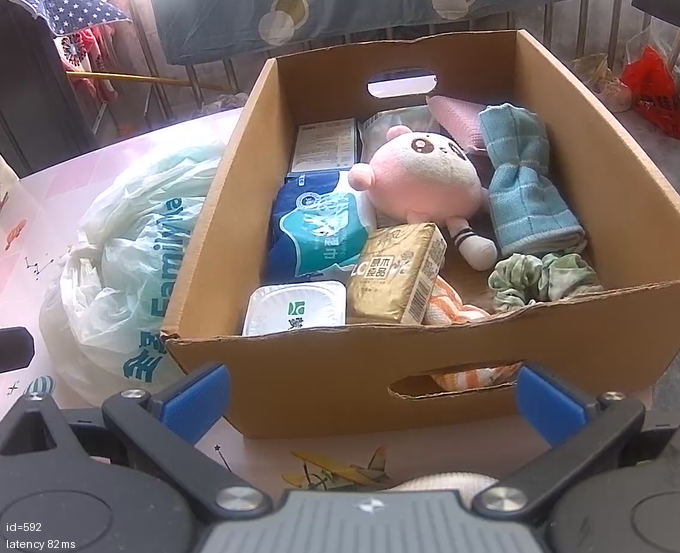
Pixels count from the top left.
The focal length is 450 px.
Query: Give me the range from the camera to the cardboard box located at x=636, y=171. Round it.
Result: 9 inches from the camera.
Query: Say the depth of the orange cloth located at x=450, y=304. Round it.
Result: The depth is 11 inches.
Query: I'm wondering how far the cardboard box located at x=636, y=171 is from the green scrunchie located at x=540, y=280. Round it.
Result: They're about 4 inches apart.
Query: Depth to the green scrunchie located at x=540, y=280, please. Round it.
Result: Its depth is about 12 inches.
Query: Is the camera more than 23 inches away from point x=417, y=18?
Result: yes
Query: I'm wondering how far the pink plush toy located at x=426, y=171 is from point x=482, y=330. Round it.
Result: About 7 inches, straight-line.
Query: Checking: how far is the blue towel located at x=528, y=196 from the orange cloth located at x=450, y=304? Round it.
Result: I'd say 5 inches.
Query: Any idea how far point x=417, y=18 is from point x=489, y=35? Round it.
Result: Estimated: 43 inches.
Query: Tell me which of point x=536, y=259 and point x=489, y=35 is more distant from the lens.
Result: Point x=489, y=35, it's more distant.
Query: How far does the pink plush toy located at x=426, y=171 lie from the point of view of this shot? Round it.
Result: That's 13 inches.
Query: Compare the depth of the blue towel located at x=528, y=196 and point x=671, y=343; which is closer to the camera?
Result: That's point x=671, y=343.
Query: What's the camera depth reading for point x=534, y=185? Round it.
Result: The camera is 14 inches from point x=534, y=185.
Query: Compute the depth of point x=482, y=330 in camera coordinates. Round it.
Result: It's about 8 inches away.
